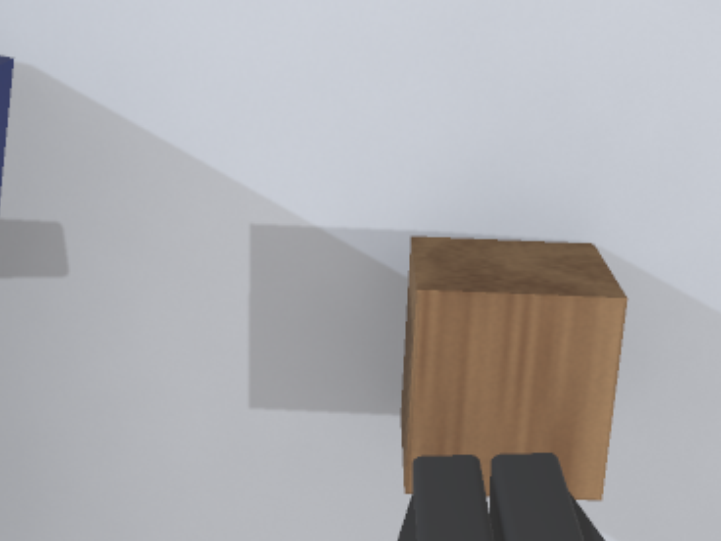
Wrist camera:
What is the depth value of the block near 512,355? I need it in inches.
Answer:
5.9
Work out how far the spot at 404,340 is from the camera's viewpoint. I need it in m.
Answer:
0.177
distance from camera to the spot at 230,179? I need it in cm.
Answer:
16.8
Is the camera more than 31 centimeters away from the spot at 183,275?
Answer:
No
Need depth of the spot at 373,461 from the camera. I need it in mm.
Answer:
185
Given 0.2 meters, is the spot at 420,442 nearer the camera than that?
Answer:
Yes
